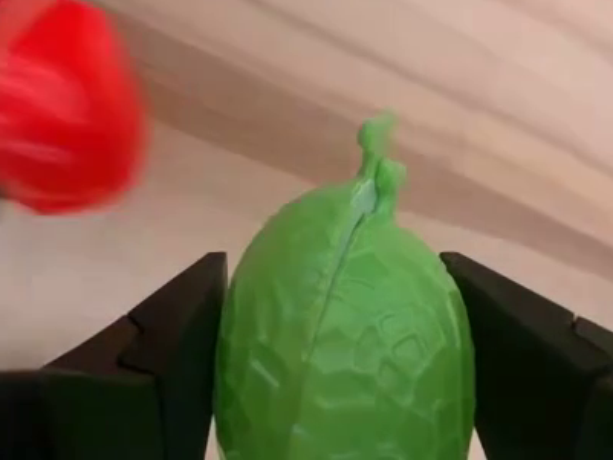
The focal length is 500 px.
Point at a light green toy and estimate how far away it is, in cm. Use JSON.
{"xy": [347, 353], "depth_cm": 7.1}
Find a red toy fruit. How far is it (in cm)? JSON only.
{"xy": [11, 90], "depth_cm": 11.3}
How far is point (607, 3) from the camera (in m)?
0.18
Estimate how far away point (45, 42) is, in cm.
11.9
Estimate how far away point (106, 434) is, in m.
0.04
